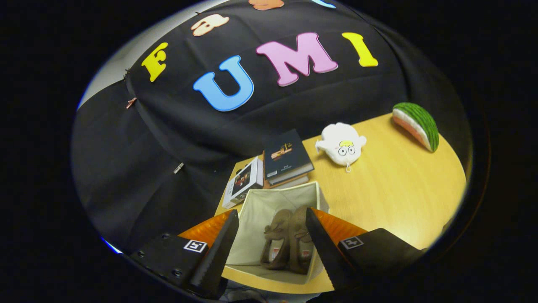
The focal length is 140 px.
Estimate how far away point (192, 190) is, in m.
0.897
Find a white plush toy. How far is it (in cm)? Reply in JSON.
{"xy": [341, 143], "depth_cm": 43.4}
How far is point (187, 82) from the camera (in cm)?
57.6
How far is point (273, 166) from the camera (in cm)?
48.6
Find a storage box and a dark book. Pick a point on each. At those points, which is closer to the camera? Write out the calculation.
Storage box: at (266, 201), depth ≈ 38.2 cm
Dark book: at (286, 159), depth ≈ 48.4 cm
Compare the depths: 38.2 < 48.4
Closer to the camera: storage box
